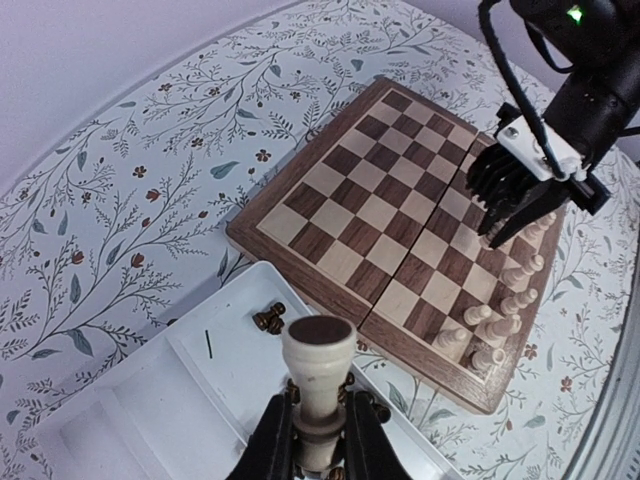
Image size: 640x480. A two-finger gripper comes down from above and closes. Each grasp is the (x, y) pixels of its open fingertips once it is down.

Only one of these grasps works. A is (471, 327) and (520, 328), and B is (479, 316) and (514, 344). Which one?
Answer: B

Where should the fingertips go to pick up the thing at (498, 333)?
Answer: [[496, 315], [499, 345]]

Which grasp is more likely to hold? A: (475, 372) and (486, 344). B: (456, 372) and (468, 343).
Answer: A

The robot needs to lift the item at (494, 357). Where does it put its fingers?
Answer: [[476, 376], [490, 343]]

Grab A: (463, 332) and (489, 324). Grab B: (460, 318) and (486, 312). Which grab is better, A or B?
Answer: B

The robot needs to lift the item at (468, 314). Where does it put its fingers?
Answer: [[453, 334], [491, 297]]

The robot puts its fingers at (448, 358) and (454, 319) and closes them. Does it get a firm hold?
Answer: Yes

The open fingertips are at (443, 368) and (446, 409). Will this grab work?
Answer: No

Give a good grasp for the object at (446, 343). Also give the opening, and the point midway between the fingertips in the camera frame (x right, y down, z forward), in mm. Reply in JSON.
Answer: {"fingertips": [[447, 317], [451, 358]], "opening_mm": 35, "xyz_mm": [109, 85, 260]}

